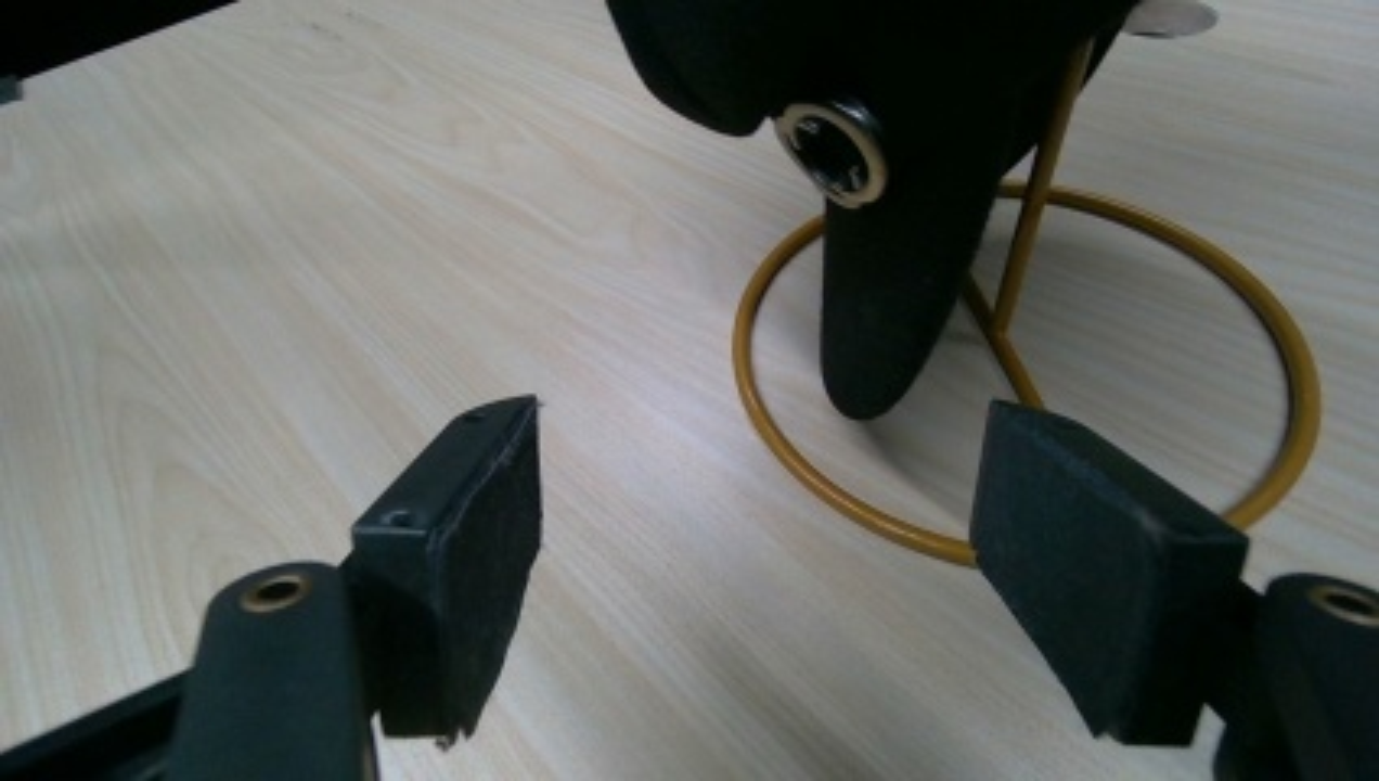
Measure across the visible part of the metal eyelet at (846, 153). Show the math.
Physical size ≈ 1.7 cm
Opposite edges: (804, 105), (879, 190)
Size in pixels = sqrt((879 - 804)^2 + (190 - 105)^2) = 113 px
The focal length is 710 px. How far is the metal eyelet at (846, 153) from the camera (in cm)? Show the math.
Depth = focal length * physical size / size in pixels = 710 * 1.7 / 113 = 10.7 cm
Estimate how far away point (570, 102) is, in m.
0.354
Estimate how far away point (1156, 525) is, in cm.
6.8
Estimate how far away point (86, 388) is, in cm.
24.9
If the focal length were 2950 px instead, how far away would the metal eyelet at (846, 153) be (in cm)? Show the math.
Depth = focal length * physical size / size in pixels = 2950 * 1.7 / 113 = 44.4 cm
